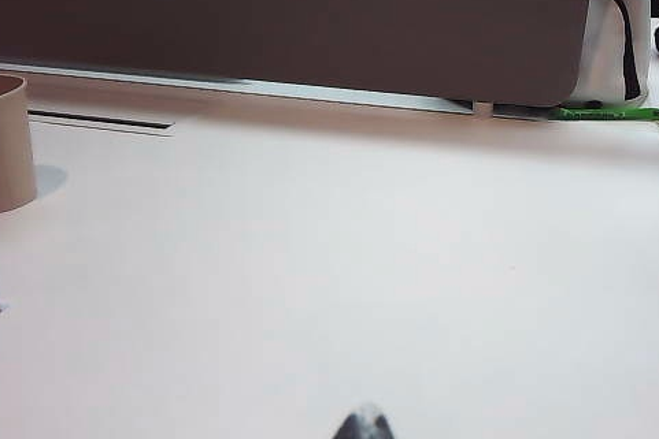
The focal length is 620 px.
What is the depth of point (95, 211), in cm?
49.2
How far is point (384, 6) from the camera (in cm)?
68.1
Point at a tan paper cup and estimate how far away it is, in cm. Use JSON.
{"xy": [7, 175], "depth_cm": 48.3}
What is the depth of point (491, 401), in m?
0.33
